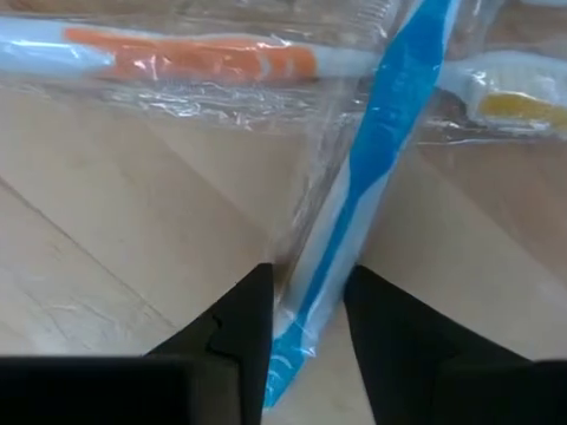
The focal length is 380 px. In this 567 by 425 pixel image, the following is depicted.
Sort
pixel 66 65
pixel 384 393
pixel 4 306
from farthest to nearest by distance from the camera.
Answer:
pixel 4 306 → pixel 66 65 → pixel 384 393

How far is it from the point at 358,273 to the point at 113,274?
7.2cm

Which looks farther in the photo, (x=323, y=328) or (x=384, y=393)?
(x=323, y=328)

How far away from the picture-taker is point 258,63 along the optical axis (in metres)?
0.089

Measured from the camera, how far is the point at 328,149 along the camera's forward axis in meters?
0.093

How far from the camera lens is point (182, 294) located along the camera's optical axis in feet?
0.371

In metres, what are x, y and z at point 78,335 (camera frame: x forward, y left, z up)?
(0.122, 0.066, -0.040)

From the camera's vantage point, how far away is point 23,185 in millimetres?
111

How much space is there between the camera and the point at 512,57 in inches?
3.21

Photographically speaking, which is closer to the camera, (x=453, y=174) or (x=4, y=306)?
(x=453, y=174)

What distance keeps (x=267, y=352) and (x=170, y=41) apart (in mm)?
77

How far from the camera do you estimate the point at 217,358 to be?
0.186 feet

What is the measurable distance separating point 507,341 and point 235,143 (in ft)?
0.295

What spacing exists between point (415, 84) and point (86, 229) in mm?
97

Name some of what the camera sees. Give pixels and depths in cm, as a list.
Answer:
- wrapped orange-and-white toothbrush [157,53]: 9.2 cm
- wrapped blue toothbrush [398,131]: 8.4 cm

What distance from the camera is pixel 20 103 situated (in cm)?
10.4

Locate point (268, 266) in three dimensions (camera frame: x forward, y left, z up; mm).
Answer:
(102, 4, -14)

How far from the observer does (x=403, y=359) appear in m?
0.069
